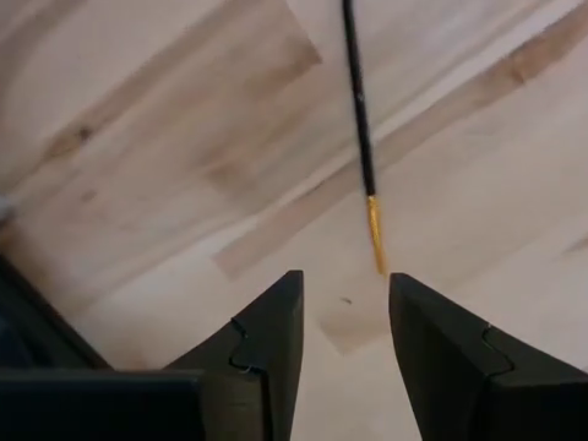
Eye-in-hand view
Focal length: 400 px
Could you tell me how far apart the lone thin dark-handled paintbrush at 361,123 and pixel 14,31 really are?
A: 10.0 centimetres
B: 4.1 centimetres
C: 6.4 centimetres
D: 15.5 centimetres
D
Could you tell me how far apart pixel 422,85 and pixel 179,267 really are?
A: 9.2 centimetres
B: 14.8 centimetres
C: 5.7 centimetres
B
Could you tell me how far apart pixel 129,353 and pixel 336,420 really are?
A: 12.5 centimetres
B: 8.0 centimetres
A
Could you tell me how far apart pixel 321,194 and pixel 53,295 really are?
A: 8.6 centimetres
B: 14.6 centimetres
B
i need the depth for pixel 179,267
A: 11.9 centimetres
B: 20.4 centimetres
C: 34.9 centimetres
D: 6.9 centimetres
B
